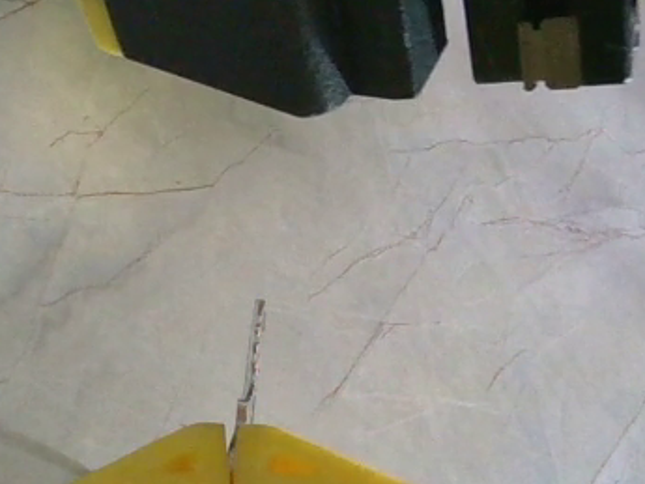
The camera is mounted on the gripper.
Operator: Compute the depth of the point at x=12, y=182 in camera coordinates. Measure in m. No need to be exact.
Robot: 0.12 m
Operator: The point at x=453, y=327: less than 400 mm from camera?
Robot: yes
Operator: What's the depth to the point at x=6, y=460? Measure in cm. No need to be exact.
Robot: 11 cm
